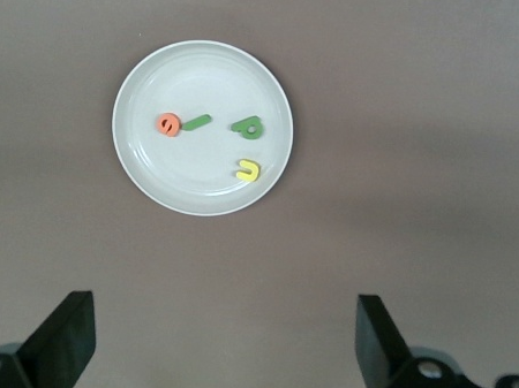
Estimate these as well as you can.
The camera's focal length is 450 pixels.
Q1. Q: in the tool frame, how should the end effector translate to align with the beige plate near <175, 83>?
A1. 0.078 m left and 0.086 m up.

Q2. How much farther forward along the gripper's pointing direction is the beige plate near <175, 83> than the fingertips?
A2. 0.346 m.

